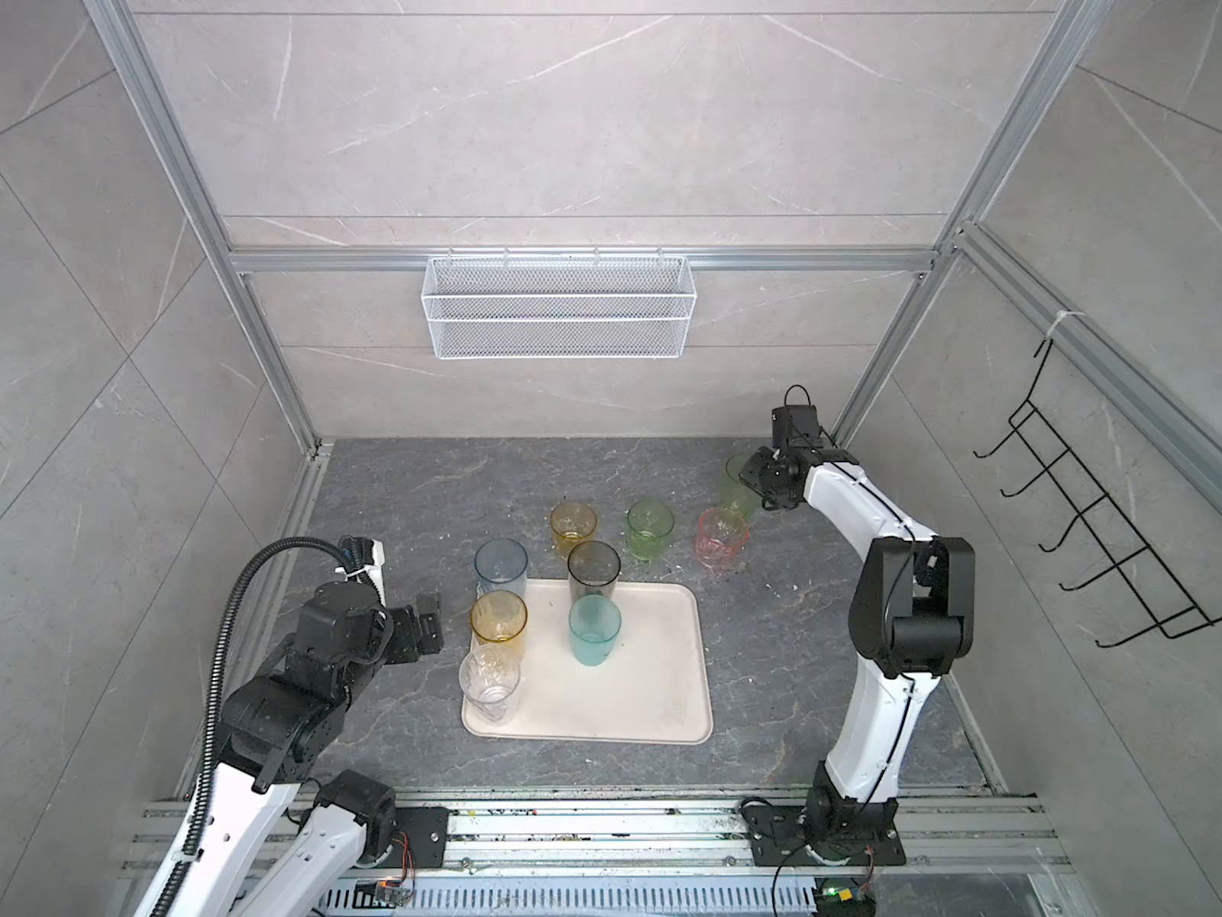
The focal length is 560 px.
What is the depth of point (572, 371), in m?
1.13
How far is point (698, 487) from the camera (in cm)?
115.6
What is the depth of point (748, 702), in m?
0.87
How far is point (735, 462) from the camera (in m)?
1.02
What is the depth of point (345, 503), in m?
1.13
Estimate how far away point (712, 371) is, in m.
1.14
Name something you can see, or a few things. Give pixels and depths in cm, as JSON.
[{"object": "tall blue glass", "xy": [502, 557], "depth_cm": 87.4}, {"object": "tall amber glass", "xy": [503, 614], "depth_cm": 86.4}, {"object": "short clear glass", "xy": [488, 687], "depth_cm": 87.9}, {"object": "short green glass", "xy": [648, 526], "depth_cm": 104.6}]
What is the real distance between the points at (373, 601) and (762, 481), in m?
0.65
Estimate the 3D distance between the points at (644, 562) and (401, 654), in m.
0.54
